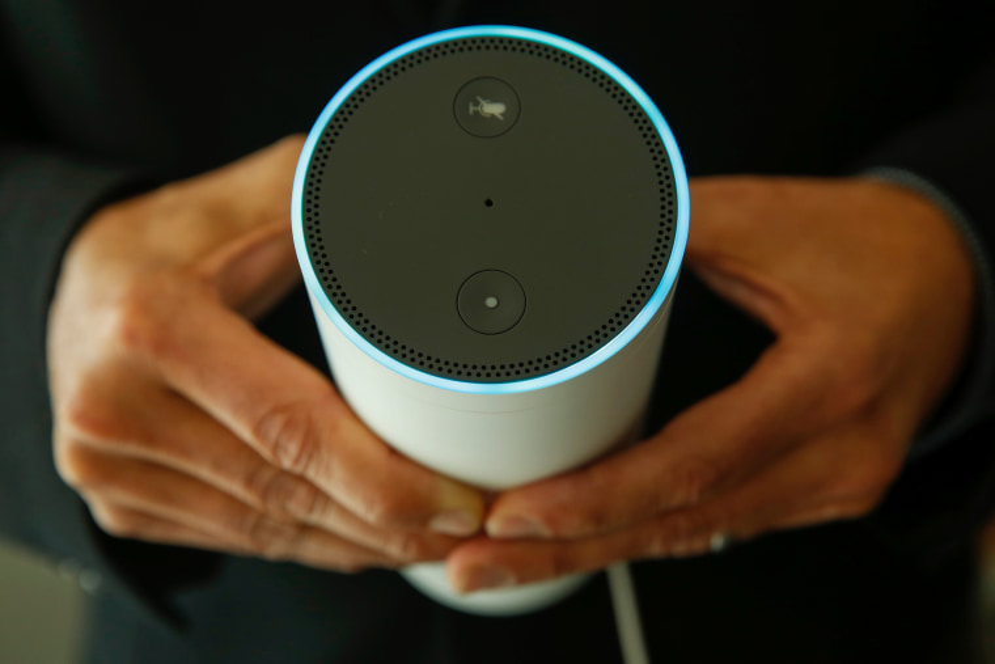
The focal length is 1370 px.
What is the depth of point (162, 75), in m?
0.445
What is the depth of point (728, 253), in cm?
40.5
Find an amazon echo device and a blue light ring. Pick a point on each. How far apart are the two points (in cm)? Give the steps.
Amazon echo device: pixel (494, 258), depth ≈ 31.1 cm
Blue light ring: pixel (574, 367), depth ≈ 30.8 cm
Offset in the image plane ≈ 3.1 cm
Depth offset = 31.1 − 30.8 = 0.3 cm
Distance = √(offset in the image plane² + depth offset²) = √(3.1² + 0.3²) = 3.1 cm
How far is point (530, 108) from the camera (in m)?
0.321
